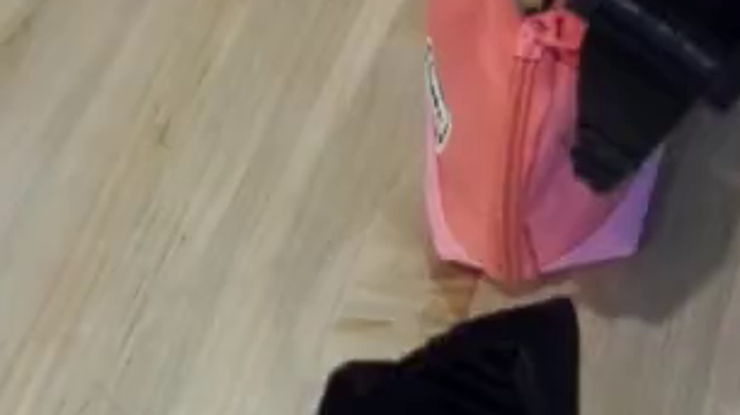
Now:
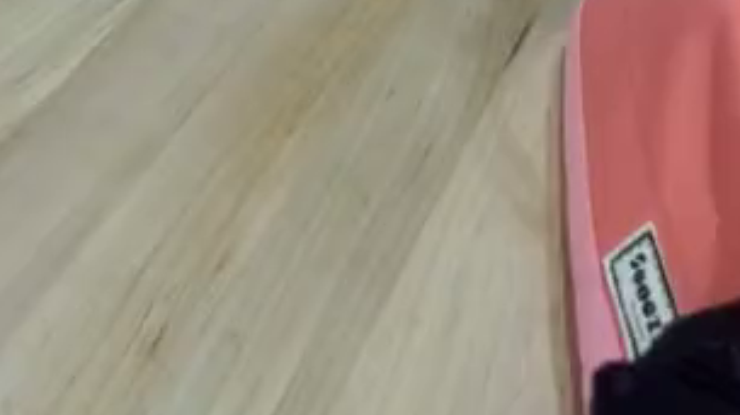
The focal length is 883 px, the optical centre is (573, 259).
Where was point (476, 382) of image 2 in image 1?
[384, 146]
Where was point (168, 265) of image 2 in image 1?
[167, 76]
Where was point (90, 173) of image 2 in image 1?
[108, 11]
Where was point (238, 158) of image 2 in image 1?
out of view
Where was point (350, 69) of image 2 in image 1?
out of view
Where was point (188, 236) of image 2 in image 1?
[179, 53]
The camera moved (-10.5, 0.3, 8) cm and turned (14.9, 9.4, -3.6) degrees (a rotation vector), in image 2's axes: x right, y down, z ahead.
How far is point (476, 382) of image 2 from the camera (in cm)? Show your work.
Match in image 1: (384, 146)
Lens distortion: small
With the camera's turn undone = (384, 146) rotated by (-14.9, -9.4, 3.6) degrees = (226, 360)
Disparity in x = 226 - 476 = -250 px
Pixels from centre = 226 - 573 = -347 px
Depth = (focal length * move right - pixels from centre * move ahead) / disparity = (883 * (-10.5) - (-347) * 8) / (-250) = (-9271.5 - (-2776)) / (-250) = -6495.5 / (-250) = 26.0 cm
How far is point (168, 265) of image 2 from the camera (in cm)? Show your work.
Match in image 1: (167, 76)
Lens distortion: small
With the camera's turn undone = (167, 76) rotated by (-14.9, -9.4, 3.6) degrees = (-6, 271)
Disparity in x = -6 - 168 = -174 px
Pixels from centre = -6 - 573 = -579 px
Depth = (focal length * move right - pixels from centre * move ahead) / disparity = (883 * (-10.5) - (-579) * 8) / (-174) = (-9271.5 - (-4632)) / (-174) = -4639.5 / (-174) = 26.7 cm
